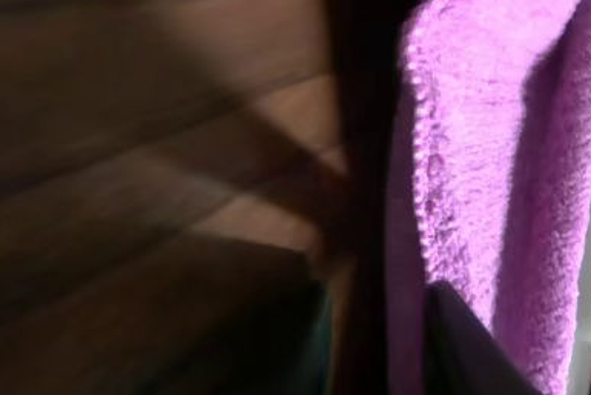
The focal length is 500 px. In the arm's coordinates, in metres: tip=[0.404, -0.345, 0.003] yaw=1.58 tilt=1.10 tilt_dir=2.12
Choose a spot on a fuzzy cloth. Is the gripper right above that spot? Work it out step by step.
Fuzzy cloth: at (495, 217)
Where the gripper would land: (320, 294)
Error right in the picture ≈ 0.096 m
Error up in the picture ≈ 0.004 m
Picture right, in the arm's axes = (cos(yaw), sin(yaw)) = (cos(1.58), sin(1.58)) = (-0.009, 1.000)
Picture up, in the arm's axes = (-sin(yaw), cos(yaw)) = (-1.000, -0.009)
Move = error right · picture right + error up · picture up = 0.096 · (-0.009, 1.000) + 0.004 · (-1.000, -0.009) = (-0.005, 0.096) m
New position = tip + move = (0.404, -0.345) + (-0.005, 0.096) = (0.399, -0.249) m
Length of the move = √((-0.005)² + 0.096²) = 0.096 m
Lined up (within 0.02 m)? 0.096 ≥ 0.02, so no
